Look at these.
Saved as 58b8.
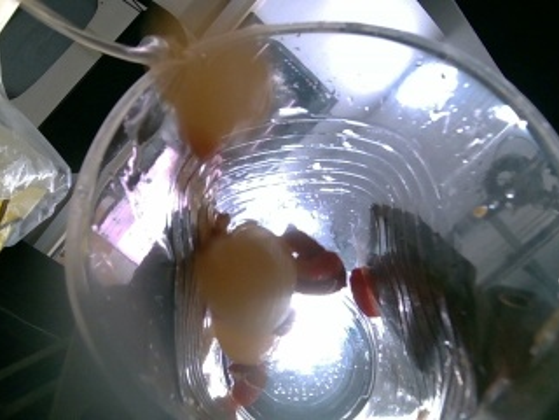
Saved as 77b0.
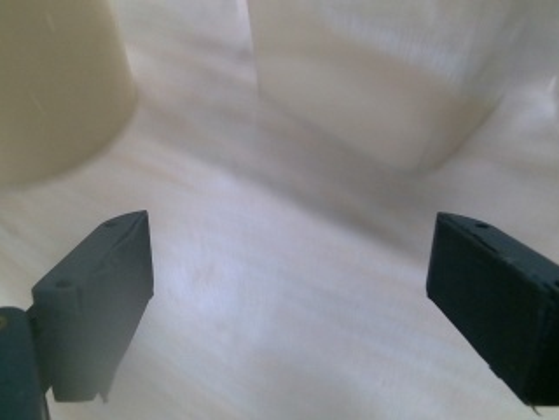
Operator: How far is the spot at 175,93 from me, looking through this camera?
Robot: Its depth is about 27.1 cm.
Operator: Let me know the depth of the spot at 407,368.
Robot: Depth: 16.8 cm.
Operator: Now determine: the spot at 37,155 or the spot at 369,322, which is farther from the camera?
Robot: That would be the spot at 37,155.
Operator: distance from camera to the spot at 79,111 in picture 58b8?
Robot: I'd estimate 85.0 cm.
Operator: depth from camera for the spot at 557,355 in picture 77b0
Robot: The spot at 557,355 in picture 77b0 sits about 7.0 cm away.
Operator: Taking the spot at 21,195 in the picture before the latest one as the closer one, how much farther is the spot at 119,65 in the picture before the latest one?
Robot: 62.0 cm behind.
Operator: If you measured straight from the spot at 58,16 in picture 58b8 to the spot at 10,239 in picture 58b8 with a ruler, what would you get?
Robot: The distance is about 81.5 cm.
